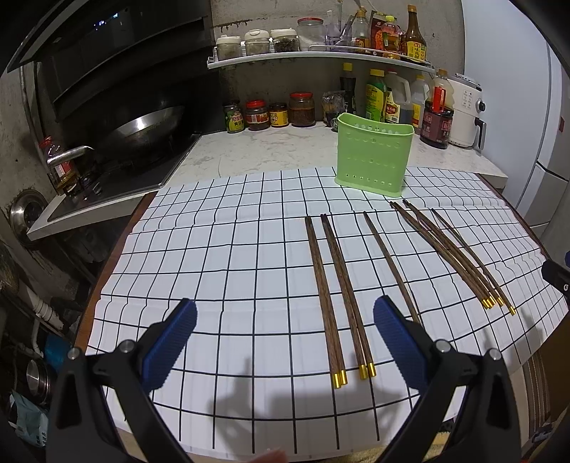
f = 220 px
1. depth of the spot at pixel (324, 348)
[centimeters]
Depth: 21.1 cm.
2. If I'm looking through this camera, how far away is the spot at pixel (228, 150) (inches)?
Roughly 24.9 in.
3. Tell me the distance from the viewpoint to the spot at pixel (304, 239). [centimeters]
About 32.7 cm from the camera.
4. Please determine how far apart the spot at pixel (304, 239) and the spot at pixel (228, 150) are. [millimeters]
Straight line: 463 mm.
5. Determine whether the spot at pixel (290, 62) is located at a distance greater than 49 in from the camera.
No
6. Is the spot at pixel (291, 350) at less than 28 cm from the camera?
Yes
